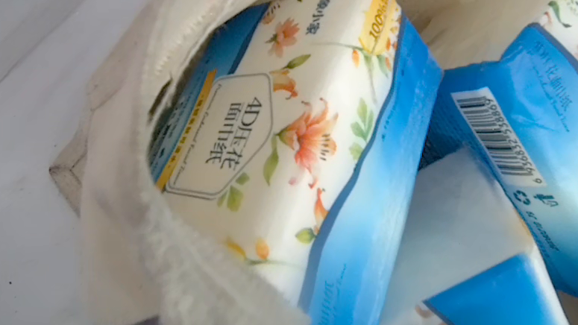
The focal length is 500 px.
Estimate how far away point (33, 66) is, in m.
0.37
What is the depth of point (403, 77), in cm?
17.5
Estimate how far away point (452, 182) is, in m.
0.22
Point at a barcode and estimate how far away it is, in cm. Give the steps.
Position in the image: (479, 105)
Endpoints: (469, 91), (521, 178)
Apparent size = sqrt((521 - 469)**2 + (178 - 91)**2) = 101 px
True size ~ 4.3 cm
Depth = focal length * true size / apparent size = 500 * 4.3 / 101 = 21.3 cm
